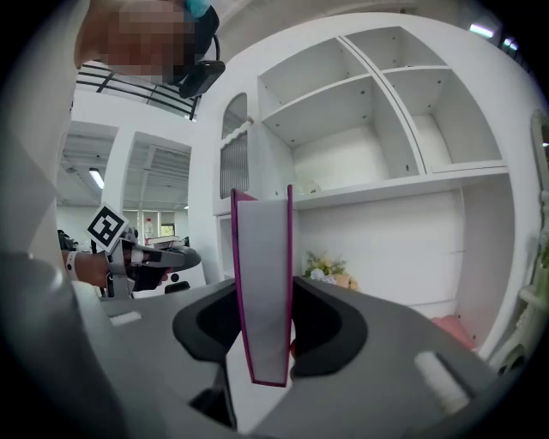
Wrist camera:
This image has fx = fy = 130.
Point (351,266) or point (232,284), which one's closer?
=> Point (232,284)
How big is the depth gap between point (226,221) and point (238,177) (inches)? Roughly is fine. Don't use digits.
=> Four inches
Estimate depth: point (316,229). Report lengths in inches. Roughly is fine. Don't use digits.
=> Twenty-one inches
